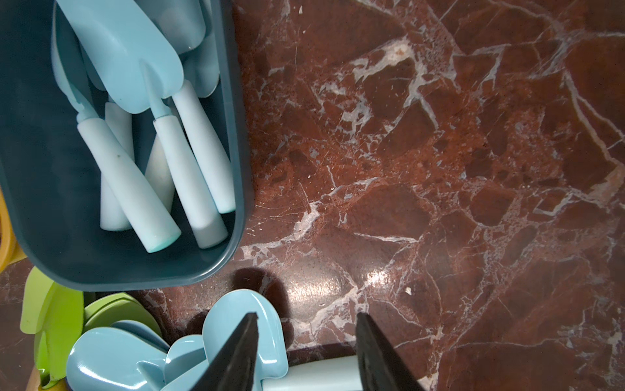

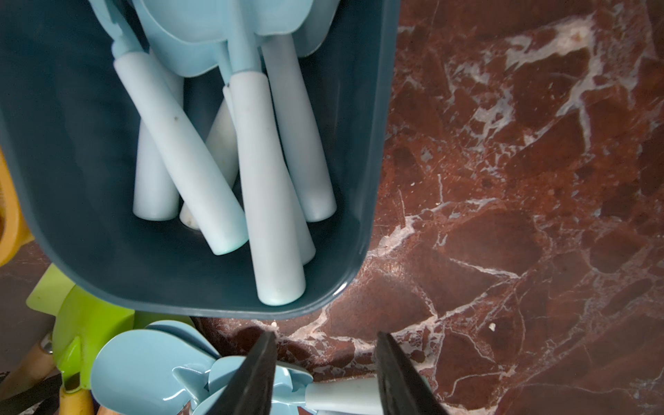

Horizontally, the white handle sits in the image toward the left.
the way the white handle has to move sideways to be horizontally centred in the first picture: right.
